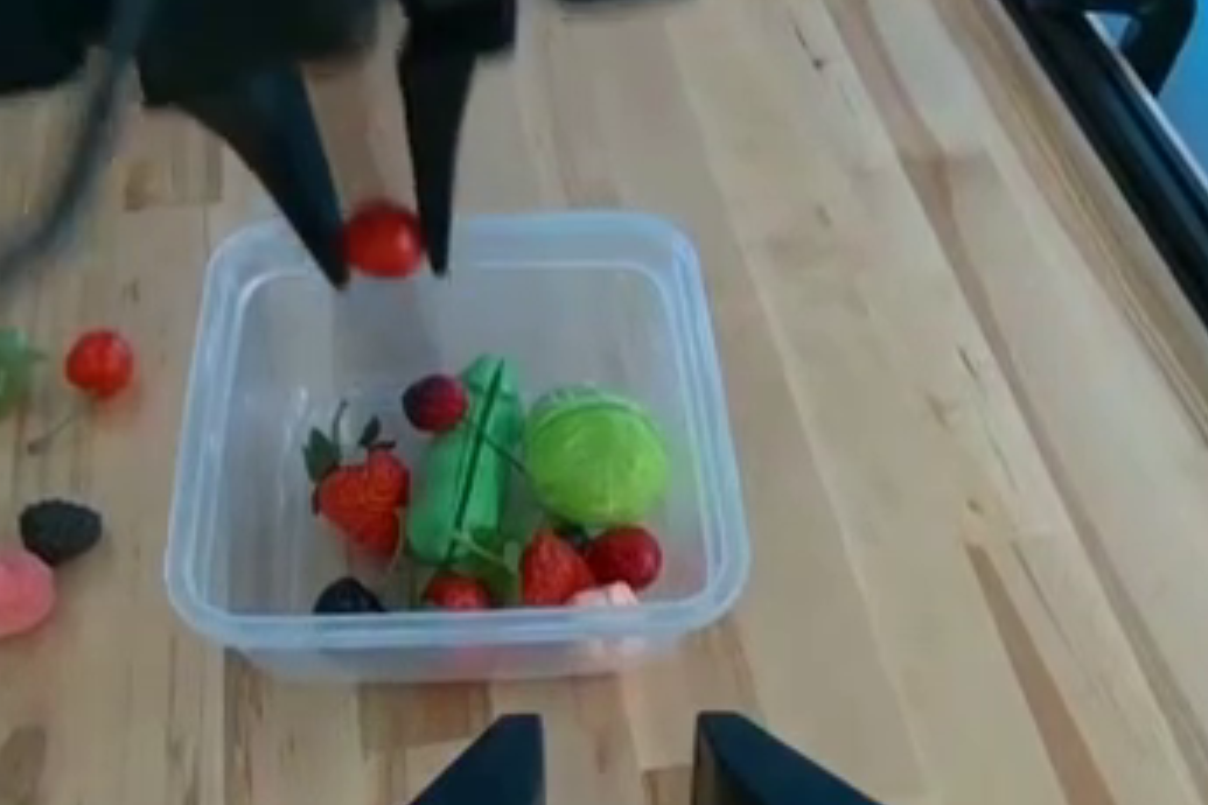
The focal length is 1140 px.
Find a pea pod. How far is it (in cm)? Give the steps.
Location: (453, 526)
Endpoints: (429, 454), (512, 469)
Size in pixels = √((512 − 429)² + (469 − 454)²) = 84 px
Physical size ≈ 2.9 cm
Distance = focal length × physical size ÷ size in pixels = 1140 × 2.9 ÷ 84 = 39.4 cm
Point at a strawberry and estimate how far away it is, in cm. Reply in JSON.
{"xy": [554, 575], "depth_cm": 37.1}
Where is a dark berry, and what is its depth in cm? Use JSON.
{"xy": [57, 526], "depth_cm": 38.9}
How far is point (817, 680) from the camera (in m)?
0.384
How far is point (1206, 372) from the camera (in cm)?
45.9
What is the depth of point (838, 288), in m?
0.482
